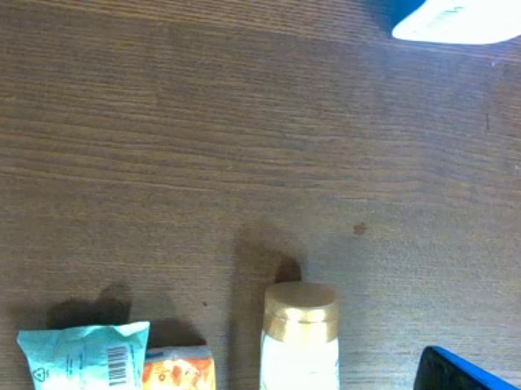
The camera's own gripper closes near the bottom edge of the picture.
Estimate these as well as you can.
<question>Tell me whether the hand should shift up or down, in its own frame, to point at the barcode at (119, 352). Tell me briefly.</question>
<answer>It's down in the gripper's frame.</answer>
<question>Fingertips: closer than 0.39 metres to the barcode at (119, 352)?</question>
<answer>Yes.</answer>
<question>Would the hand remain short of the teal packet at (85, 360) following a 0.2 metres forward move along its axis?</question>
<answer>No.</answer>
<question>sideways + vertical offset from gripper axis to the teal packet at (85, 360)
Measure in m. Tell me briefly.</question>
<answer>Go 0.071 metres to the left and 0.127 metres down.</answer>
